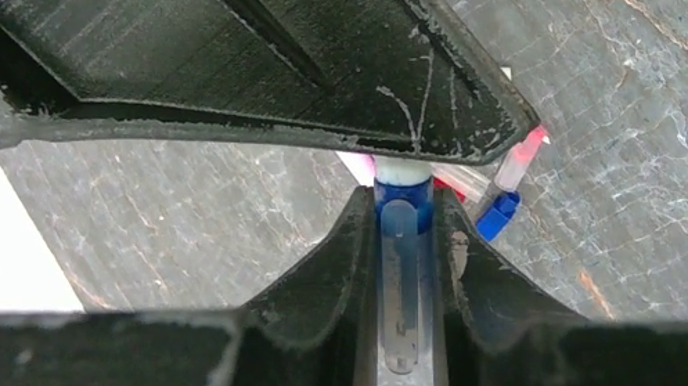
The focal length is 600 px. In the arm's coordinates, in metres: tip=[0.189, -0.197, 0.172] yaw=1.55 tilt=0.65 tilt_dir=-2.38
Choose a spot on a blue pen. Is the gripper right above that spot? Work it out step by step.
Blue pen: at (403, 186)
Spot straight below the gripper: (571, 29)
Error right in the picture ≈ 0.010 m (measured parallel to the ground, though from here the point appears left of the landing spot)
Error up in the picture ≈ 0.016 m (measured parallel to the ground, though from here the point appears below the landing spot)
Picture right, in the arm's axes = (cos(yaw), sin(yaw)) = (cos(1.55), sin(1.55)) = (0.021, 1.000)
Picture up, in the arm's axes = (-sin(yaw), cos(yaw)) = (-1.000, 0.021)
Move = error right × picture right + error up × picture up = 0.010 × (0.021, 1.000) + 0.016 × (-1.000, 0.021) = (-0.016, 0.010) m
Goal = tip + move = (0.189, -0.197) + (-0.016, 0.010) = (0.173, -0.187) m
Distance to move = √((-0.016)² + 0.010²) = 0.019 m
Lined up (within 0.02 m)? 0.019 < 0.02, so yes
